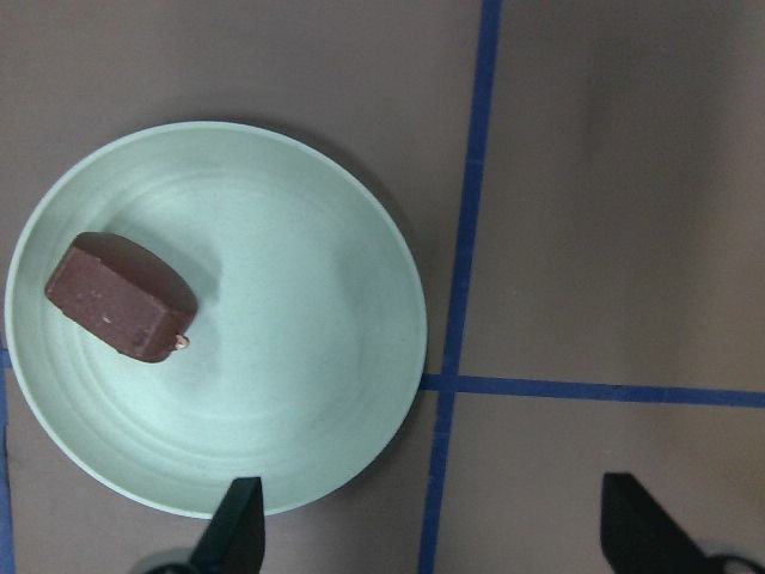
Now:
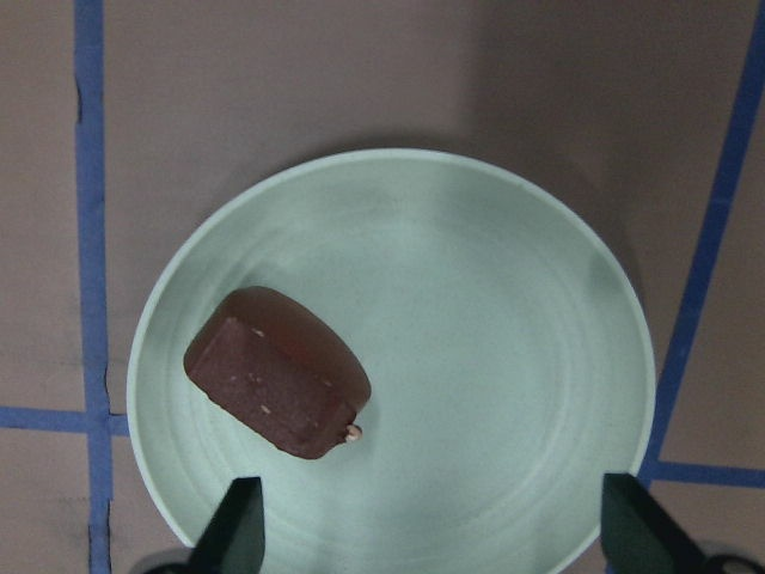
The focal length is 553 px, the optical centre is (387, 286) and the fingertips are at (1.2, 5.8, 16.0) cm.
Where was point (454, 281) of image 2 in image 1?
[272, 230]
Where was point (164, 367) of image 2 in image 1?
[39, 302]
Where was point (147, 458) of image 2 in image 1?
[25, 374]
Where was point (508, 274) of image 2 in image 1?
[314, 224]
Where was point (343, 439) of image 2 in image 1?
[174, 347]
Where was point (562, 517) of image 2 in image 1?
[375, 421]
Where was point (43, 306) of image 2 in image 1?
out of view
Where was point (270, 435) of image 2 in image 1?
[111, 341]
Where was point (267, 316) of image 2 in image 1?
[105, 247]
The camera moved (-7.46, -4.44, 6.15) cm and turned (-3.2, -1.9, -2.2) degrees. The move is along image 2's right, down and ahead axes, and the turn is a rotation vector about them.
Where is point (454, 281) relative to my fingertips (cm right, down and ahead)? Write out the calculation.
Same point in image 1: (272, 230)
Lens distortion: small
Corrected for the turn = (272, 230) rotated by (3.2, 1.9, 2.2) degrees = (293, 195)
Disparity in x = 293 − 454 = -161 px
Pixels from centre = 293 − 387 = -94 px
Depth = (focal length × move right − pixels from centre × move ahead) / disparity = (553 × (-7.46) − (-94) × 6.15) / (-161) = (-4125.38 − (-578.1)) / (-161) = -3547.28 / (-161) = 22.0 cm
Right of the camera = (x − centre x) × depth / focal length = (454 − 387) × 22.0 / 553 = 2.7 cm
Down from the camera = (y − centre y) × depth / focal length = (281 − 286) × 22.0 / 553 = -0.2 cm
From the fingertips = (right, down, depth) − fingertips = (2.7, -0.2, 22.0) − (1.2, 5.8, 16.0) = (1.5, -6.0, 6.0) cm
Would closing now pinch that exact spot? no
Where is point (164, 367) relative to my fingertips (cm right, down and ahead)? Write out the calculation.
Same point in image 1: (39, 302)
Lens distortion: small
Corrected for the turn = (39, 302) rotated by (3.2, 1.9, 2.2) degrees = (64, 258)
Disparity in y = 258 − 367 = -109 px
Pixels from centre = 258 − 286 = -28 px
Depth = (focal length × move down − pixels from centre × move ahead) / disparity = (553 × (-4.44) − (-28) × 6.15) / (-109) = (-2455.32 − (-172.2)) / (-109) = -2283.12 / (-109) = 20.9 cm
Right of the camera = (x − centre x) × depth / focal length = (164 − 387) × 20.9 / 553 = -8.4 cm
Down from the camera = (y − centre y) × depth / focal length = (367 − 286) × 20.9 / 553 = 3.1 cm
From the fingertips = (right, down, depth) − fingertips = (-8.4, 3.1, 20.9) − (1.2, 5.8, 16.0) = (-9.6, -2.7, 4.9) cm
Would closing now pinch that exact spot? no
